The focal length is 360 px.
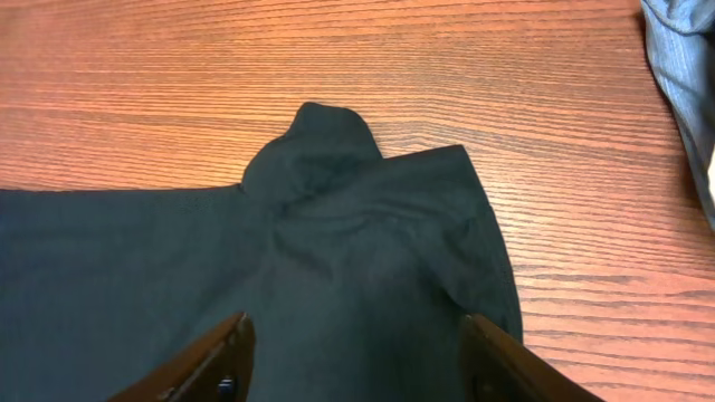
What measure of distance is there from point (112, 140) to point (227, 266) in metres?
0.176

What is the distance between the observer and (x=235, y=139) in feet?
1.041

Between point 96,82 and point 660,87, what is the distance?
0.495m

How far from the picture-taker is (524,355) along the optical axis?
0.224ft

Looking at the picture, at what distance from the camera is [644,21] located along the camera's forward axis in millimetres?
275

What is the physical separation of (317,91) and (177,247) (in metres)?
0.179

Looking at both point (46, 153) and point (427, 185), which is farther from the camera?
point (46, 153)

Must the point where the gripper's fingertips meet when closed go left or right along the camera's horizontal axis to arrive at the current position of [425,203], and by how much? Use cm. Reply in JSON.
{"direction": "right", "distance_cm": 5.2}

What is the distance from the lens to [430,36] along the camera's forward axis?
1.002 ft

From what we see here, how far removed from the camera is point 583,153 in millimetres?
262

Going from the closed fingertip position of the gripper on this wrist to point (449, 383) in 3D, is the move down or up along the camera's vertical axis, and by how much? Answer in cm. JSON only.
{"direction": "down", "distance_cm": 8.5}

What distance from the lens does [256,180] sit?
297 mm

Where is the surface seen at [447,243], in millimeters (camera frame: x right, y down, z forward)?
(67, 32, 260)

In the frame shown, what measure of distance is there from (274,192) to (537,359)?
251 mm

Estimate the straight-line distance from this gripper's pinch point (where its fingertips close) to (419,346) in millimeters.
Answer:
171

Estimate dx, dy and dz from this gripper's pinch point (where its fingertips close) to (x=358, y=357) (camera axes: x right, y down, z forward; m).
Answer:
(0.003, 0.078, 0.163)

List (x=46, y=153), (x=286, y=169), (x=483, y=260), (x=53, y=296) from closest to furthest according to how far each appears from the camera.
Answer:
(x=483, y=260) < (x=286, y=169) < (x=53, y=296) < (x=46, y=153)

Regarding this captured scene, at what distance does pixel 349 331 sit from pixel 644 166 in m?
0.240

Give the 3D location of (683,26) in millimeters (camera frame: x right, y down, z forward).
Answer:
(221, -117, 242)

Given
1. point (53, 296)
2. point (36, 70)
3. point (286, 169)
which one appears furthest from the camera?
point (36, 70)

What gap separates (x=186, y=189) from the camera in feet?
1.031

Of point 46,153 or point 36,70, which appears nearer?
point 46,153

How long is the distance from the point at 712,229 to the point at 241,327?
0.302 meters

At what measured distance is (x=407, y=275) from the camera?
0.263 meters

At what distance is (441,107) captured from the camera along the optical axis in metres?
0.290

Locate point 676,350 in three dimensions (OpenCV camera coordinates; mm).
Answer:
(203, 95, 226)
